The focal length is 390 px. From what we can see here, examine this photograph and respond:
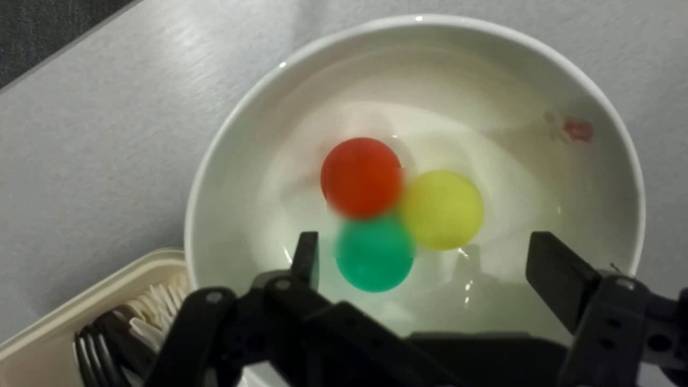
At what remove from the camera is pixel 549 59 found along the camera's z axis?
129mm

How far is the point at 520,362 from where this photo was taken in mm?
88

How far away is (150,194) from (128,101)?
0.052m

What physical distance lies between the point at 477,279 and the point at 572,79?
0.405 ft

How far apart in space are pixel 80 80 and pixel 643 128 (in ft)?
0.989

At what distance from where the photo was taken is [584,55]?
0.671ft

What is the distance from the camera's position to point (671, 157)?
0.222m

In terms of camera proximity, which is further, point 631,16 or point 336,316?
point 631,16

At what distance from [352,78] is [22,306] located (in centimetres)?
25.2

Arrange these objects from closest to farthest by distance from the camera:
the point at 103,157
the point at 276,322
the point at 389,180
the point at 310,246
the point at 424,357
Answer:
the point at 424,357
the point at 276,322
the point at 310,246
the point at 389,180
the point at 103,157

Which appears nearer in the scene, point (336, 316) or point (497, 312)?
point (336, 316)

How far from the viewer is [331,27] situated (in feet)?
0.651

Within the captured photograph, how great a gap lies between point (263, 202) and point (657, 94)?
217 mm

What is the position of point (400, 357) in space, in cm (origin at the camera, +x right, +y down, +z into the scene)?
(1.1, 3.3, 7.9)

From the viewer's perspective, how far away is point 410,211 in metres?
0.202

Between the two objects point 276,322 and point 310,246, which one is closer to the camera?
point 276,322

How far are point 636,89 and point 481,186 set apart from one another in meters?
0.097

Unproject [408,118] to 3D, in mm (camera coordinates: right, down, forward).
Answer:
(32, -38, 200)

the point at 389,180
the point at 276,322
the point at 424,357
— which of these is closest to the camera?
the point at 424,357

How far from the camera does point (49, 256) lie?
0.237 metres

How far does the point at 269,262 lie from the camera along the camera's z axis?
8.25 inches

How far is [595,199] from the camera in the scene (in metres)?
0.163

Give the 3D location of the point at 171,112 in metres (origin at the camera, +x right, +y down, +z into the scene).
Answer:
(-0.093, -0.044, 0.210)
